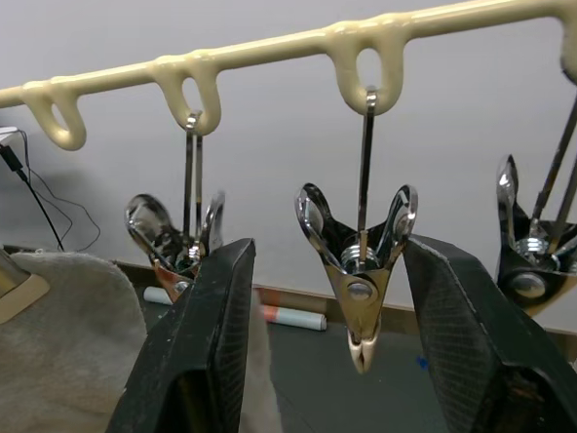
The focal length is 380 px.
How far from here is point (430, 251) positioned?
8.6 cm

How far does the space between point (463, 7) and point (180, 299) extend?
0.09 meters

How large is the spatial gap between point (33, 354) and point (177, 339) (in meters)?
0.09

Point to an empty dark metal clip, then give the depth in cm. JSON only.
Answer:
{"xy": [357, 258], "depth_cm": 11.3}

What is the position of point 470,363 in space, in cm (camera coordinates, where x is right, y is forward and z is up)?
(3.2, 6.6, -2.6)

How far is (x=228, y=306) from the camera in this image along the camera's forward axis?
0.07m

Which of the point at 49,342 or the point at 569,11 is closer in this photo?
the point at 569,11

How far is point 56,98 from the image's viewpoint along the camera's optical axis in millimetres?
125

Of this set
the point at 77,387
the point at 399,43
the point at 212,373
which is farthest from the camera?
the point at 77,387

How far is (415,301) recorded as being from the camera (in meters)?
0.10

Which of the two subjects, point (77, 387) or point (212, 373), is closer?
point (212, 373)

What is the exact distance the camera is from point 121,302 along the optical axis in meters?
0.14

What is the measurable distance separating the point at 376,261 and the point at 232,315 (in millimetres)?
54

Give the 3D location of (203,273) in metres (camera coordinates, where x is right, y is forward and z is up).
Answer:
(-0.018, 0.079, -0.012)

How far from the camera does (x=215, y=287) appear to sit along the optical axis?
0.243ft

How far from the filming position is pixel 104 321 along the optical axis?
138mm

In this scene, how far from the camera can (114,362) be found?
0.14 metres

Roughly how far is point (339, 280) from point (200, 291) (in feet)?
0.18
